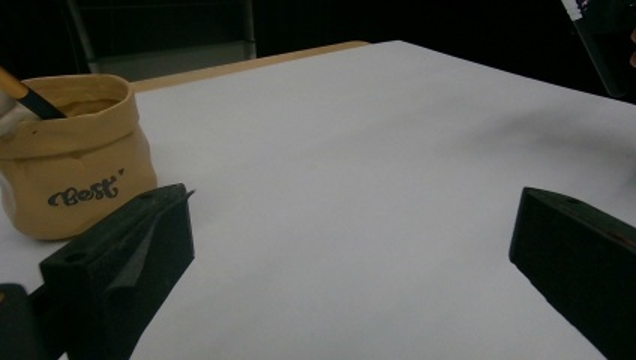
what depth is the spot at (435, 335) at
16.2 centimeters

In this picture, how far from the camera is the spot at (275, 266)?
19.0 centimeters

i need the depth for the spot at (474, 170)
28.4 centimeters

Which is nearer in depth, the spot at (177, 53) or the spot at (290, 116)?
the spot at (290, 116)

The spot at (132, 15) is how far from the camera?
140.1 centimeters

